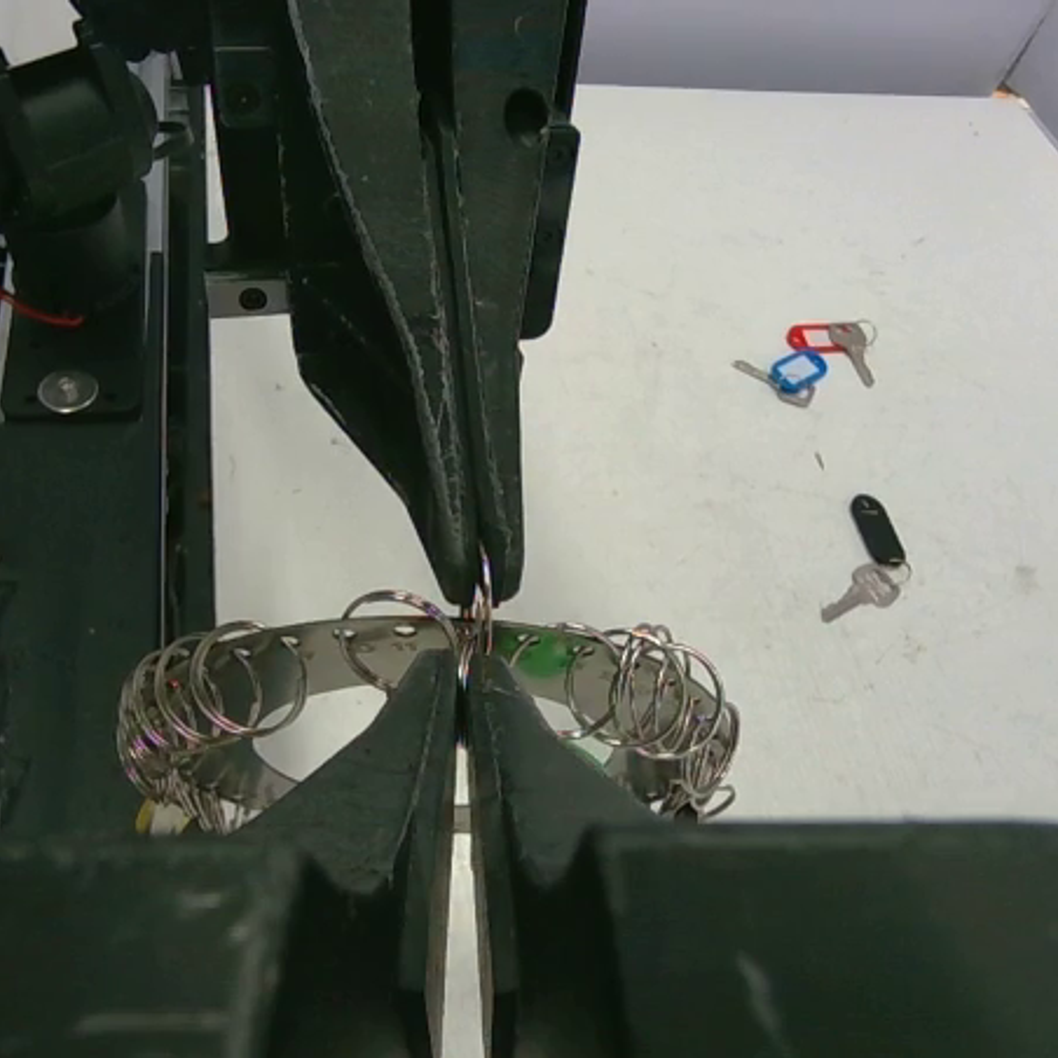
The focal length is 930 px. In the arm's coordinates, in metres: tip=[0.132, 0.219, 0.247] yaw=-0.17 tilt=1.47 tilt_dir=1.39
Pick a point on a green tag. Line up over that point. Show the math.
Green tag: pixel (541, 656)
Spot straight below the gripper: (379, 972)
Offset right in the image ≈ 0.018 m
Offset up in the image ≈ 0.016 m
Image right, in the arm's axes = (cos(yaw), sin(yaw)) = (cos(-0.17), sin(-0.17)) = (0.986, -0.169)
Image up, in the arm's axes = (-sin(yaw), cos(yaw)) = (0.169, 0.986)
Move = offset right × image right + offset up × image up = 0.018 × (0.986, -0.169) + 0.016 × (0.169, 0.986) = (0.020, 0.013) m
New position = tip + move = (0.132, 0.219) + (0.020, 0.013) = (0.152, 0.232) m
Distance to move = √(0.020² + 0.013²) = 0.024 m
Lined up before the move (within 0.02 m)? 0.024 ≥ 0.02, so no
